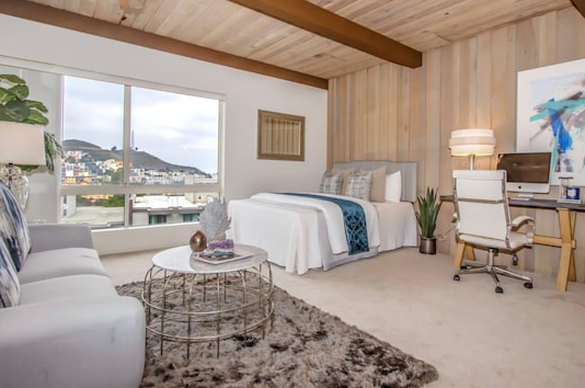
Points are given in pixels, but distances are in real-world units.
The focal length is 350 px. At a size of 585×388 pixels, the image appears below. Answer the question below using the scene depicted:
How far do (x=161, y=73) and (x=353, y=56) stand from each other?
2.56m

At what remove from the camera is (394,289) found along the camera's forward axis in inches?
114

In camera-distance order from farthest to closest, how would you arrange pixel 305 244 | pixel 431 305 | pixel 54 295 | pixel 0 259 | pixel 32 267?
pixel 305 244
pixel 431 305
pixel 32 267
pixel 54 295
pixel 0 259

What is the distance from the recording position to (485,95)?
3780 mm

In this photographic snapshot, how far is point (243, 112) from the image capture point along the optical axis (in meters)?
5.06

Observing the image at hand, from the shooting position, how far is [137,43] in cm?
408

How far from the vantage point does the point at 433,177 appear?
4.36m

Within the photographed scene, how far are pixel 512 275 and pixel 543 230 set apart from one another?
31.0 inches

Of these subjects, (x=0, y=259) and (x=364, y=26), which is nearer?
(x=0, y=259)

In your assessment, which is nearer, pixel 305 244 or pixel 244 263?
pixel 244 263

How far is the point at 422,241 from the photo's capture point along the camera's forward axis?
4192 mm

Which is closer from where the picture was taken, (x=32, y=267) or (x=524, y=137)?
(x=32, y=267)

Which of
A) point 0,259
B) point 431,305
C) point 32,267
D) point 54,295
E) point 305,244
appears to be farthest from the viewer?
point 305,244

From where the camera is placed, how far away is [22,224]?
2.15 m

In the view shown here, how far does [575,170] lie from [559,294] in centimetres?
118

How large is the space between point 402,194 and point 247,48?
2.84 metres

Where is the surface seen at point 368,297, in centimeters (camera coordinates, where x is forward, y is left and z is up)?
(272, -60, -81)

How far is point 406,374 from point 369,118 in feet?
13.5

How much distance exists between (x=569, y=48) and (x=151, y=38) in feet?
14.7

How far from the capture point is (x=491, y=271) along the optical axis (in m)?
3.05

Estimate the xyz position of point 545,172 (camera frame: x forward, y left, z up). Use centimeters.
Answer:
(317, -237, 20)

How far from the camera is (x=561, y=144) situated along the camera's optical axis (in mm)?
3221

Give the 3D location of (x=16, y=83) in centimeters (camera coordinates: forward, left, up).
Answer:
(317, 249, 100)
